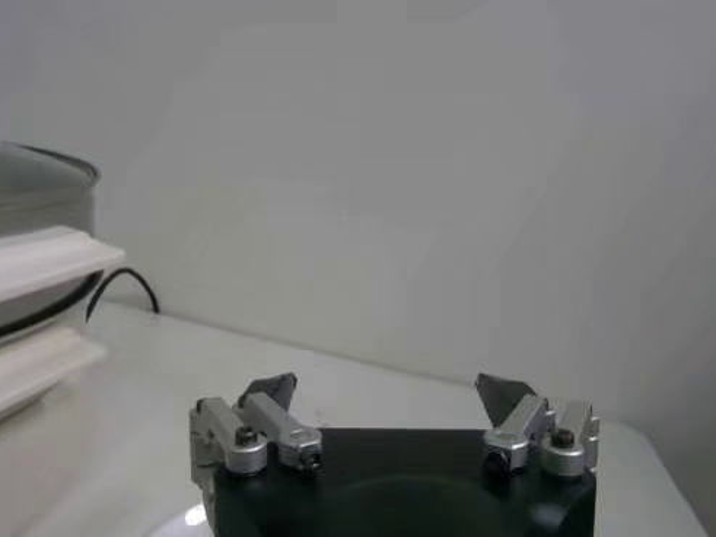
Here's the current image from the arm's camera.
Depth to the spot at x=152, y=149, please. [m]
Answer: About 0.589 meters from the camera.
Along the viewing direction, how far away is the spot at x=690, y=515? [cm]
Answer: Its depth is about 42.1 centimeters.
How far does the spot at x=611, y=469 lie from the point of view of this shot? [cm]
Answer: Depth: 46.9 centimeters.
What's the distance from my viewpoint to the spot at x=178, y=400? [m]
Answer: The camera is 0.473 meters from the spot at x=178, y=400.
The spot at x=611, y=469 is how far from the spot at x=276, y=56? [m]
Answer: Around 0.556 meters.
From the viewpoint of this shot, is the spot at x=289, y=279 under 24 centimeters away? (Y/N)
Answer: N.
